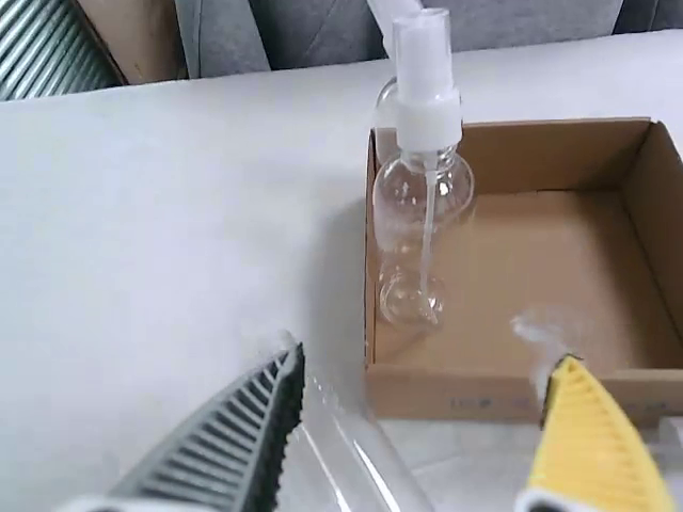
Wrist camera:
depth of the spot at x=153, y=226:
30.2 cm
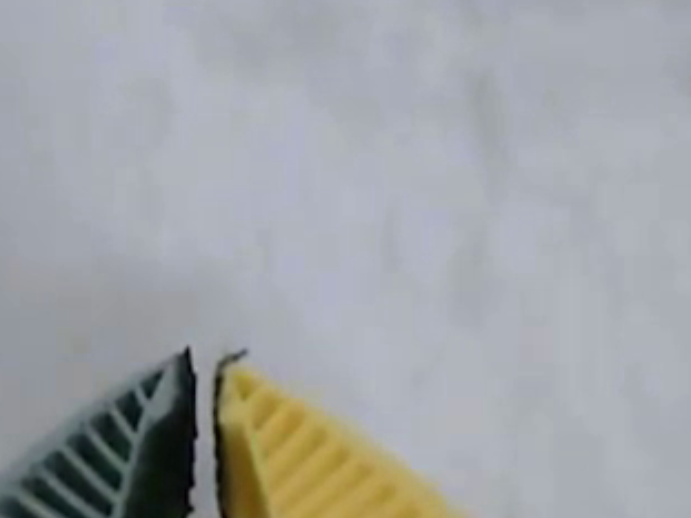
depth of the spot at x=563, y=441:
15.1 cm
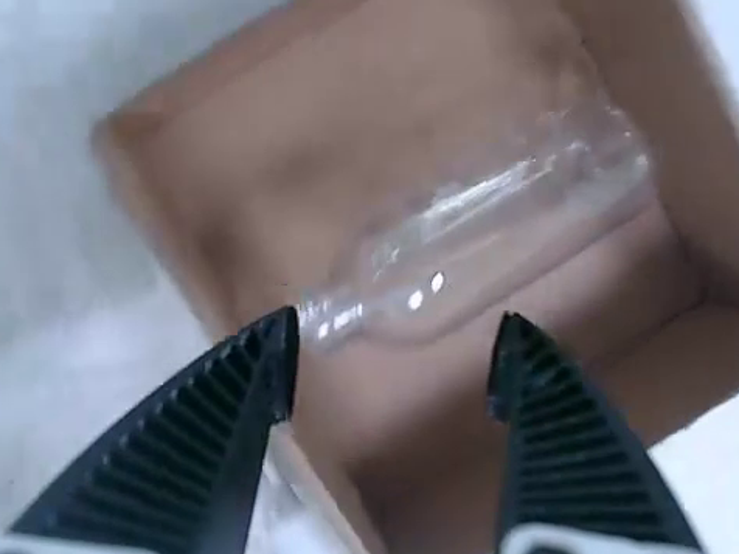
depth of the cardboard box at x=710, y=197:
23.8 cm
